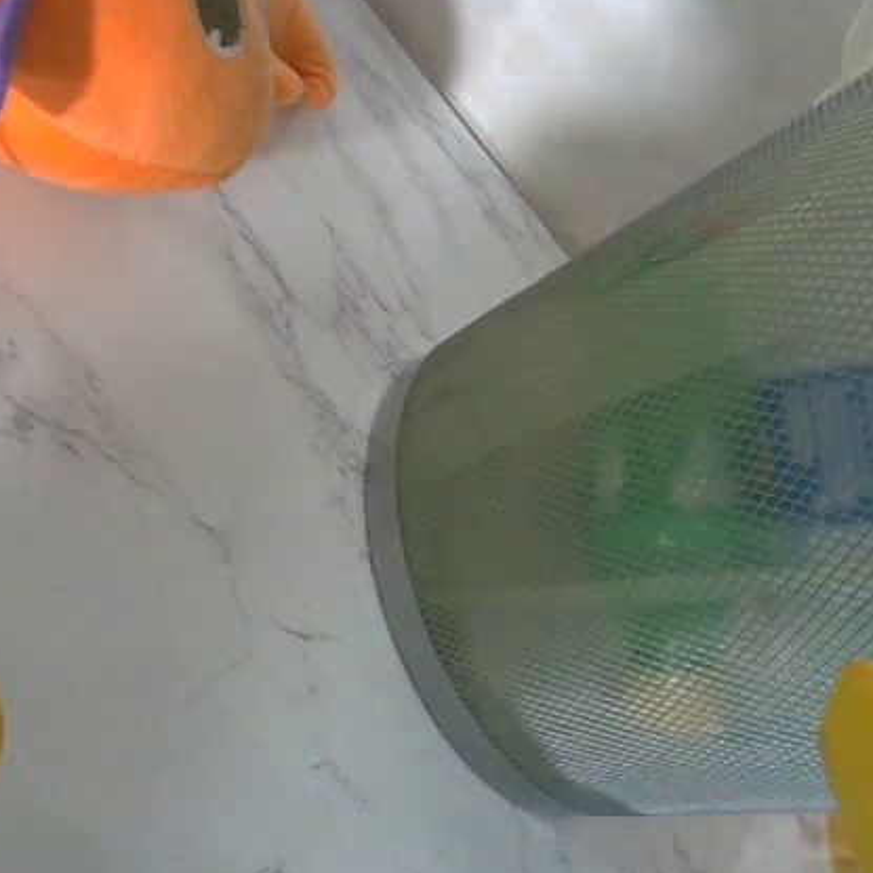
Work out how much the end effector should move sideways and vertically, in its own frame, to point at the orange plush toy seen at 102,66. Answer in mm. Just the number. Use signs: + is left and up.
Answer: [+72, +55]
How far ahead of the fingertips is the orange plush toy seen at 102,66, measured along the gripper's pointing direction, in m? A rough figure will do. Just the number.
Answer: 0.14
